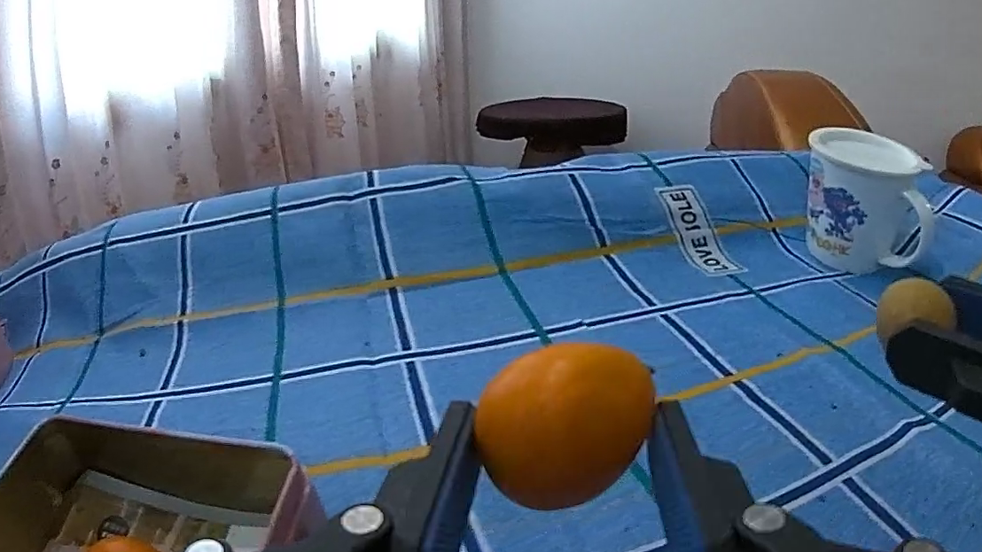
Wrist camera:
(1) In a mirror-image copy of this picture, where would the smooth round orange fruit seen at (566, 425) be relative to the dull yellow-brown round fruit seen at (915, 306): left or right?
Solution: right
(2) Supposing the image were spun a quarter turn twice, would the dull yellow-brown round fruit seen at (915, 306) lie to the right or left of the smooth round orange fruit seen at (566, 425)?
Solution: left
